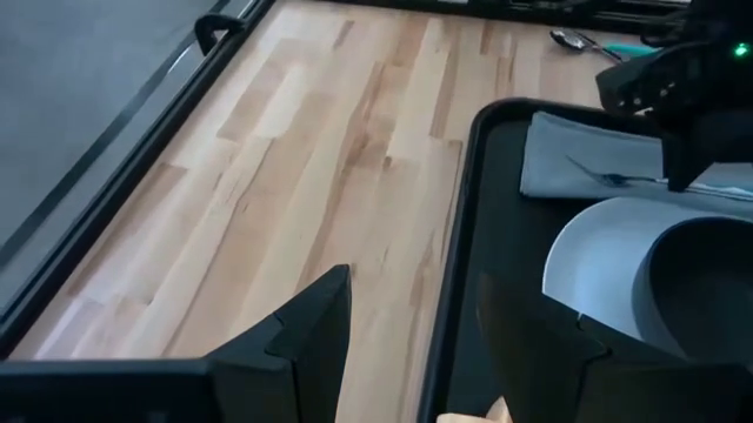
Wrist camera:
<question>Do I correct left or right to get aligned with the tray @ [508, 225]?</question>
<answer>right</answer>
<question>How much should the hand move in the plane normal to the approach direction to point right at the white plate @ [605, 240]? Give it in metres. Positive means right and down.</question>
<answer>[+0.210, +0.093]</answer>
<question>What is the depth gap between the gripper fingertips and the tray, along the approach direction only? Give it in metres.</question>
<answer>0.280</answer>
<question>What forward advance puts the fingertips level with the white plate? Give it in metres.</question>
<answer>0.244</answer>
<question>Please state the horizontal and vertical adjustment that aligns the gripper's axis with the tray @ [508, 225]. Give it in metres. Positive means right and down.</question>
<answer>[+0.125, +0.091]</answer>
